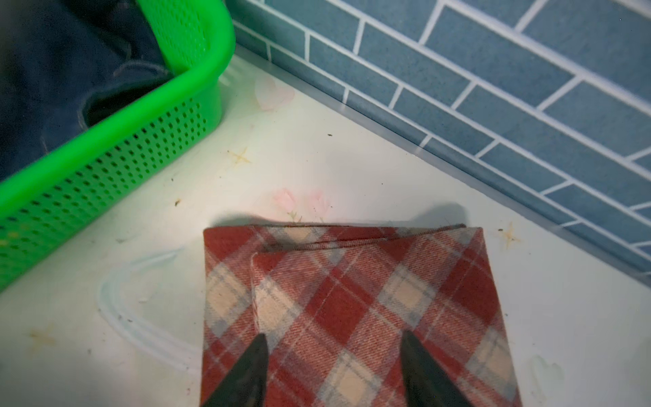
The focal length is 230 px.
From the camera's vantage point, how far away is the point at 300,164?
265 mm

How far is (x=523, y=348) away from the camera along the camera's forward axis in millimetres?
241

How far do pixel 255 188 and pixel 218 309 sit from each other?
0.116 m

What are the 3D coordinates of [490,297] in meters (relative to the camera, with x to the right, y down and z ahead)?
(0.161, 0.080, 0.231)

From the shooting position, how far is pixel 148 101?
0.155m

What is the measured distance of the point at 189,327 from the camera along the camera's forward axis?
202 mm

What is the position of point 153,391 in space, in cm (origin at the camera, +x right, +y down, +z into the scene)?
(-14.5, 13.6, 18.5)

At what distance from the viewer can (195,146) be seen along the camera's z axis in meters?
0.253

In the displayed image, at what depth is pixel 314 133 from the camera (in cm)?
28.0

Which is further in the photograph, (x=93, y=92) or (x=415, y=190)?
(x=415, y=190)

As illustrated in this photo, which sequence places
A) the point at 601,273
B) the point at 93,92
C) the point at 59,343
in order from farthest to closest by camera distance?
the point at 601,273
the point at 59,343
the point at 93,92

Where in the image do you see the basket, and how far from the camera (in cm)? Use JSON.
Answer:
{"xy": [141, 115], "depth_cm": 15.4}

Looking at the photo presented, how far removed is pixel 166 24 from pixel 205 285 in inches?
10.20

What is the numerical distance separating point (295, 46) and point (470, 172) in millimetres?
280

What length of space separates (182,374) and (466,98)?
0.362 meters

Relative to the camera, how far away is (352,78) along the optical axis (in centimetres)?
28.9

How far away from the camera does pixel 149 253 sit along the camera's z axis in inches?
8.44

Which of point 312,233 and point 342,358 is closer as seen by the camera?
point 342,358
